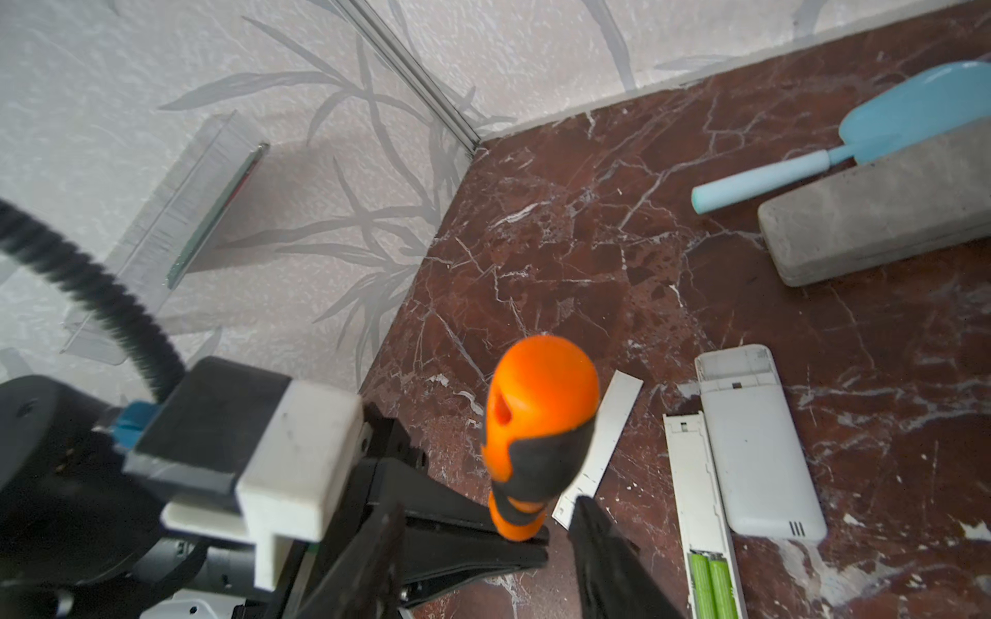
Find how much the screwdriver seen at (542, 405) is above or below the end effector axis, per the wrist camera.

up 4.4 centimetres

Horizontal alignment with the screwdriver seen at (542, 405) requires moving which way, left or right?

right

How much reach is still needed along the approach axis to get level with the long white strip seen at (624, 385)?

21.9 centimetres

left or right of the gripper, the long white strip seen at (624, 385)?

right

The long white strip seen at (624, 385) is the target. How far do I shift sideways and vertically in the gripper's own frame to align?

right 14.7 centimetres, down 13.2 centimetres

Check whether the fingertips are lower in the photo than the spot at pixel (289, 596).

no

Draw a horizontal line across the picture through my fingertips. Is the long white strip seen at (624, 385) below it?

no

